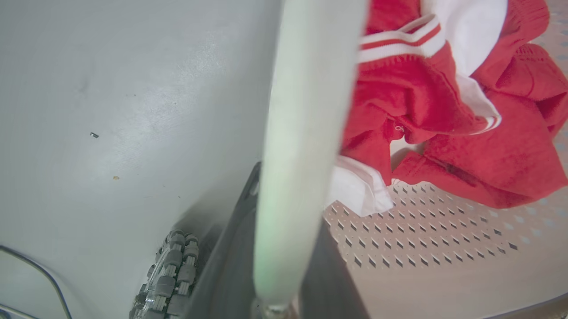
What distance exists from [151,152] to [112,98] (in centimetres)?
8.3

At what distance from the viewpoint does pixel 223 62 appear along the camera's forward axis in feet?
0.889

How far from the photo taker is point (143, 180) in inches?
12.24

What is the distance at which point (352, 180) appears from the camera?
0.186m

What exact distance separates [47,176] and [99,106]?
0.437 feet

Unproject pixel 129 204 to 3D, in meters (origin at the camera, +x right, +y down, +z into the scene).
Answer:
(-0.231, 0.076, 0.320)

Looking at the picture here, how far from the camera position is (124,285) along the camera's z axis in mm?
374

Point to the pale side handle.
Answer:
[302,132]

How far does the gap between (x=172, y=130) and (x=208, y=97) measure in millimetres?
67

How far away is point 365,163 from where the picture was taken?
0.647 ft

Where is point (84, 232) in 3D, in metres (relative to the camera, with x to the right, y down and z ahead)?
(-0.309, 0.123, 0.324)

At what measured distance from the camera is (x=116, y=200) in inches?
12.41

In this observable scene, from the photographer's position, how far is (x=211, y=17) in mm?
256

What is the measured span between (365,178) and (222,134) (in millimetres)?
199

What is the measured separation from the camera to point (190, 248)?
11.05 inches
